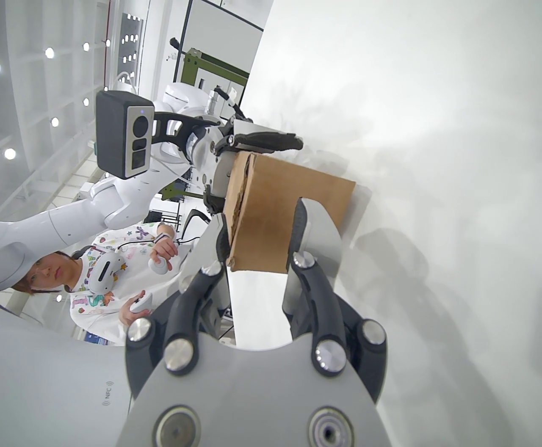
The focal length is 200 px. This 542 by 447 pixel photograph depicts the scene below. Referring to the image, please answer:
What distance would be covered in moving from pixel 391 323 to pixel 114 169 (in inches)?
9.40

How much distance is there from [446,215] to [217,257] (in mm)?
121

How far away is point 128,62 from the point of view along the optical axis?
5.085 m

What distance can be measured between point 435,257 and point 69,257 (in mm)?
1108

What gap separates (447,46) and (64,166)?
23.367ft

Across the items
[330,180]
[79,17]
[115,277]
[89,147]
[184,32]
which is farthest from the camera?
[89,147]

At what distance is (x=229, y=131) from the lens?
19.5 centimetres

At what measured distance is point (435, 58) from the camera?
11.3 cm

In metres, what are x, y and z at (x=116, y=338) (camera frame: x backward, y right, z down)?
(-0.682, -0.543, 0.458)

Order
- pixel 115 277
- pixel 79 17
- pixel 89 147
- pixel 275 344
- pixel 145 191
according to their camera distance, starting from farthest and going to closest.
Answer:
pixel 89 147 → pixel 79 17 → pixel 115 277 → pixel 145 191 → pixel 275 344

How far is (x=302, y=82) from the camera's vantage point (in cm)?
25.8

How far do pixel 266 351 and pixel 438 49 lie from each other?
0.611ft

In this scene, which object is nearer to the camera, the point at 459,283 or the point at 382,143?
the point at 459,283

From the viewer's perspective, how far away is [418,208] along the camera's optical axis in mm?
115

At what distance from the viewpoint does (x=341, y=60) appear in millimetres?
194

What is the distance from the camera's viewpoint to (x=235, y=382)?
0.053 metres

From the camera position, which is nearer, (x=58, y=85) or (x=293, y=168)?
(x=293, y=168)

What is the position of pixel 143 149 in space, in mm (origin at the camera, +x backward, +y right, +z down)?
(-177, -111, -56)

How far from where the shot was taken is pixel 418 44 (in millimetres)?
124

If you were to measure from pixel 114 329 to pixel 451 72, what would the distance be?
3.311 ft

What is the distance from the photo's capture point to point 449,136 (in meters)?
0.104

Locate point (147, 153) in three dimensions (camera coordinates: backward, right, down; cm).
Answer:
(-18.3, -11.1, -5.5)

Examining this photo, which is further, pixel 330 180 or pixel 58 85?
pixel 58 85
